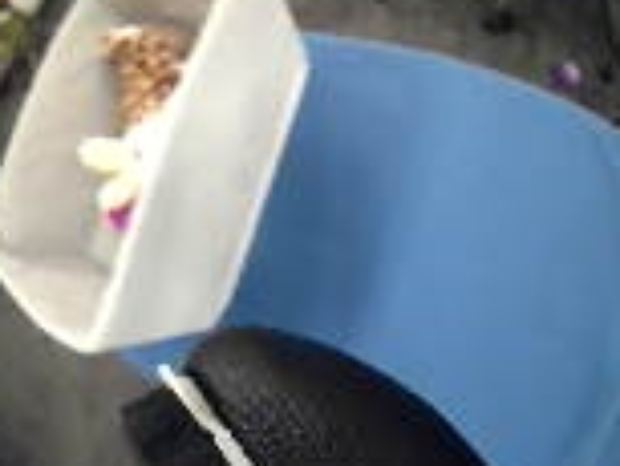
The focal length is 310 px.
Find the distance between the spot at (x=358, y=224) and the spot at (x=431, y=249). Measure in millimeters. Number only. -> 75
I'd like to know the distance between the spot at (x=310, y=204) and the spot at (x=289, y=257). Measure in millimeters. Number only. -> 60
How far away from the viewer does the spot at (x=459, y=79) sit? Measure in millimeters. Number only. -> 324
At what distance from the camera does the spot at (x=289, y=257) appear? Measure in millimeters. Number only. -> 338
I'd like the distance from the camera to the spot at (x=431, y=249). Measure in millimeters. Number only. -> 311
